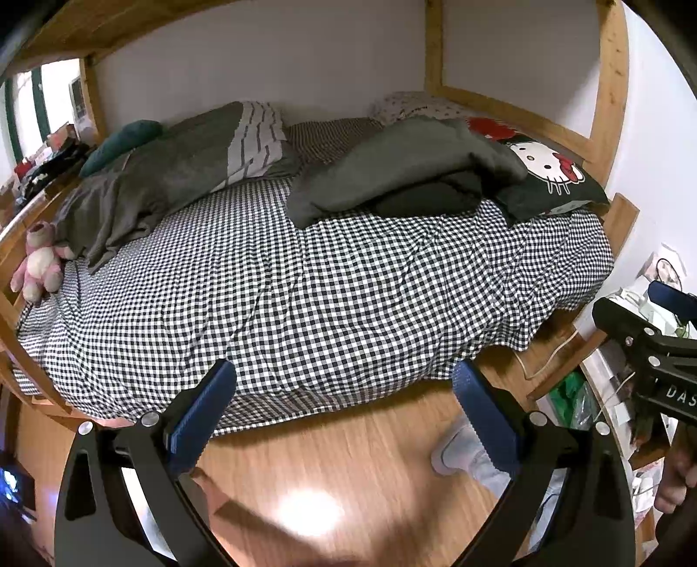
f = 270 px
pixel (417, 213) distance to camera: 0.510 metres
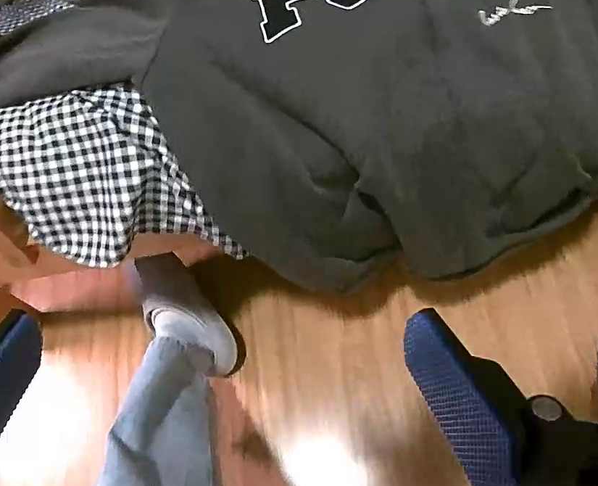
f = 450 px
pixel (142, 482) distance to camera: 0.381 metres
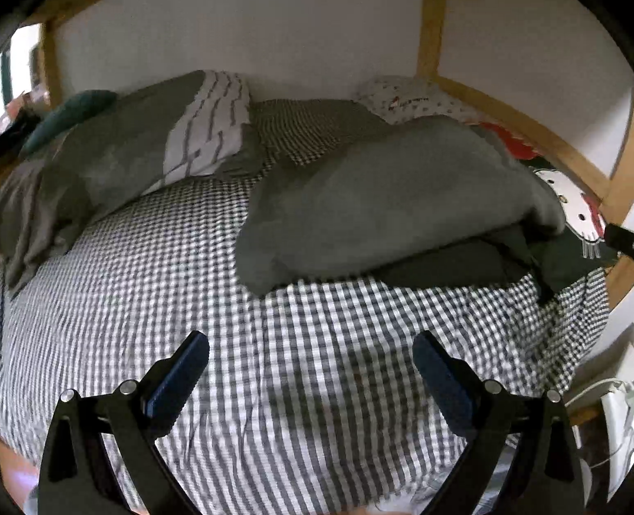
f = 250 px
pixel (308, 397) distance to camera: 0.233 metres
